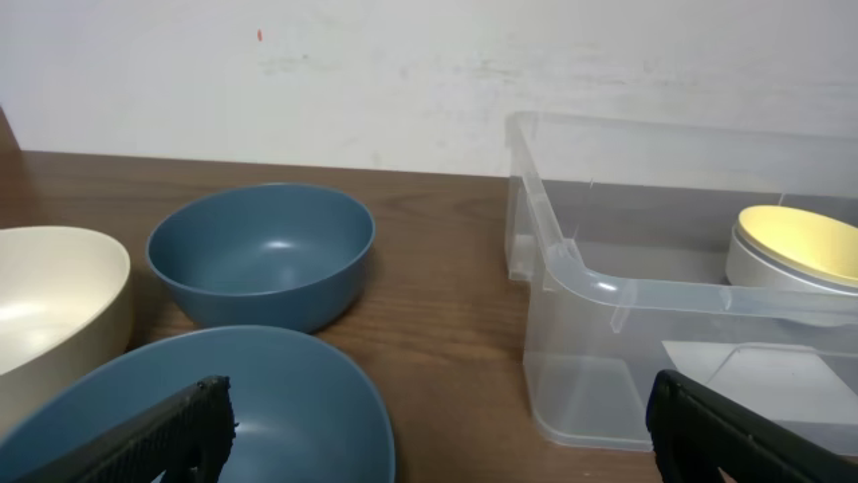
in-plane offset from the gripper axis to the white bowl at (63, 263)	285 mm left and 89 mm down
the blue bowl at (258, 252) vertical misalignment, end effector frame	113 mm down
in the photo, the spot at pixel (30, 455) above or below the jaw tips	below
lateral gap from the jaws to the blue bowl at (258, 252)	160 mm left
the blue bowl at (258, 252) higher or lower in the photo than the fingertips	higher
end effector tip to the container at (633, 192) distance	411 mm
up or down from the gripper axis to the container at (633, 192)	down
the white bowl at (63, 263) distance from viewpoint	333 mm
